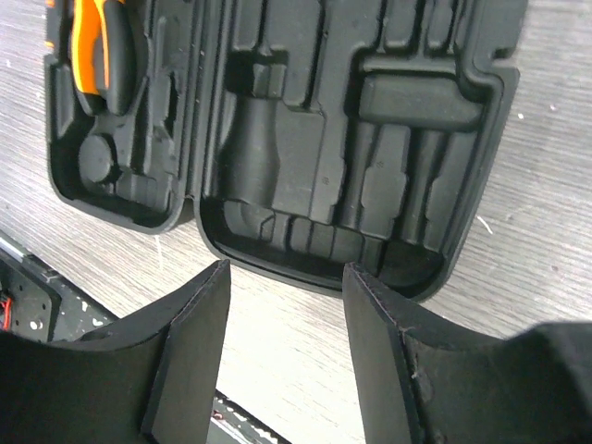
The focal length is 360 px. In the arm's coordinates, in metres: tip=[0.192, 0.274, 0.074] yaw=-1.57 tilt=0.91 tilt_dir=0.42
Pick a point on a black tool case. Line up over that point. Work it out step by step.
Black tool case: pixel (324, 134)
Where the gripper would land: (325, 256)
Gap right in the picture ≈ 0.002 m
Gap up in the picture ≈ 0.060 m
Picture right, in the arm's axes = (cos(yaw), sin(yaw)) = (cos(-1.57), sin(-1.57)) = (0.001, -1.000)
Picture up, in the arm's axes = (-sin(yaw), cos(yaw)) = (1.000, 0.001)
Move = gap right * picture right + gap up * picture up = 0.002 * (0.001, -1.000) + 0.060 * (1.000, 0.001) = (0.060, -0.002) m
Target = tip + move = (0.192, 0.274) + (0.060, -0.002) = (0.252, 0.272) m
Distance to move = sqrt(0.060^2 + (-0.002)^2) = 0.060 m
Lined up to begin with (within 0.02 m)? 0.060 >= 0.02, so no
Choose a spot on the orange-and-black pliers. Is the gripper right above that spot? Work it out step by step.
Orange-and-black pliers: pixel (97, 18)
Where the gripper would land: (325, 256)
Gap right in the picture ≈ -0.154 m
Gap up in the picture ≈ 0.148 m
Picture right, in the arm's axes = (cos(yaw), sin(yaw)) = (cos(-1.57), sin(-1.57)) = (0.001, -1.000)
Picture up, in the arm's axes = (-sin(yaw), cos(yaw)) = (1.000, 0.001)
Move = gap right * picture right + gap up * picture up = -0.154 * (0.001, -1.000) + 0.148 * (1.000, 0.001) = (0.148, 0.154) m
Target = tip + move = (0.192, 0.274) + (0.148, 0.154) = (0.340, 0.428) m
Distance to move = sqrt(0.148^2 + 0.154^2) = 0.214 m
Lined up (within 0.02 m)? 0.214 >= 0.02, so no
